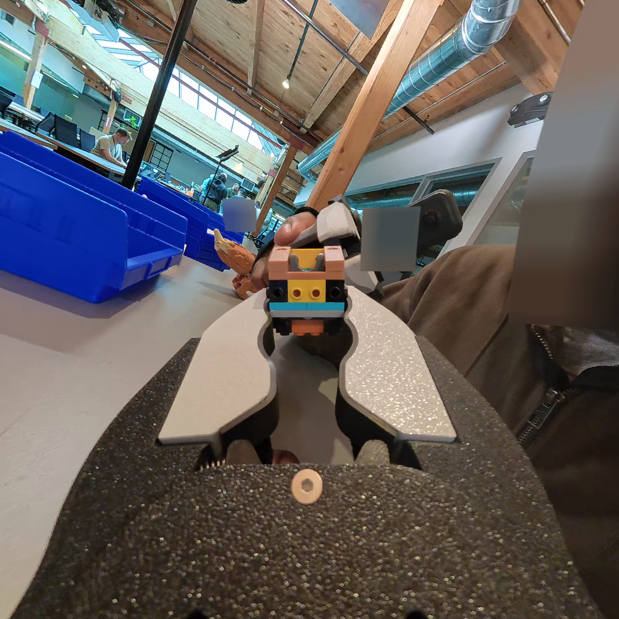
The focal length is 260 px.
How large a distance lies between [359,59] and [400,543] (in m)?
4.170

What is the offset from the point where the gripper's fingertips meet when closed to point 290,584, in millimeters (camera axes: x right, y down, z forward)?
(-2, 51, -105)

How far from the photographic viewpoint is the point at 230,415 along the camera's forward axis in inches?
2.63

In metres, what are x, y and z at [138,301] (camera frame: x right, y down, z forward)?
(-0.211, -0.010, 0.320)

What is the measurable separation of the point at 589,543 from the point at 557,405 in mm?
88

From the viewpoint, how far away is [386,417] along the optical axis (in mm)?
66

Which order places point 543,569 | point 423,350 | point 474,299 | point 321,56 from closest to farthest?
point 543,569
point 423,350
point 474,299
point 321,56

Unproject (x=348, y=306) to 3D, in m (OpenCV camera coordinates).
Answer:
(0.017, -0.001, 0.111)

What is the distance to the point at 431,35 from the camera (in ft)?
8.033

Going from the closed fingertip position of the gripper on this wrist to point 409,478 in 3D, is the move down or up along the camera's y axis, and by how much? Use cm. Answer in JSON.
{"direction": "down", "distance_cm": 4.3}

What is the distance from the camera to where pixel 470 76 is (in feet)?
8.838

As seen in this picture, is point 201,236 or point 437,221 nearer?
point 437,221

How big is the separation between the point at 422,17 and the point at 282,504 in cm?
241.1

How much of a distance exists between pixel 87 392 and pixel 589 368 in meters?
0.374

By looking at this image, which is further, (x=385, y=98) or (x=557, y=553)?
(x=385, y=98)

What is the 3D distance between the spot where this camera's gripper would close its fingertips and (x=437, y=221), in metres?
0.165

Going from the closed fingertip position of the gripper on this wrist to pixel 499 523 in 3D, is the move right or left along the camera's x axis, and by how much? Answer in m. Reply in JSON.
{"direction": "right", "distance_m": 0.036}

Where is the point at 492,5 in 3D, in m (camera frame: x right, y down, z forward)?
(0.994, -1.649, 1.411)

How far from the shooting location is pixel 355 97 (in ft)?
13.014

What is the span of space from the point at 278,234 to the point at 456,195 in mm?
3529

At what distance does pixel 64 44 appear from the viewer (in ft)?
15.433

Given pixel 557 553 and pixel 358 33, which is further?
pixel 358 33

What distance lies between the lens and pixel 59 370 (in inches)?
7.04

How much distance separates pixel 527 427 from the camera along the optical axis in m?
0.219

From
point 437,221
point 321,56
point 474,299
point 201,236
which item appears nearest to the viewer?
point 437,221

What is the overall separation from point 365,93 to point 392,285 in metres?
1.809

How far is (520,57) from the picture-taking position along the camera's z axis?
1860mm
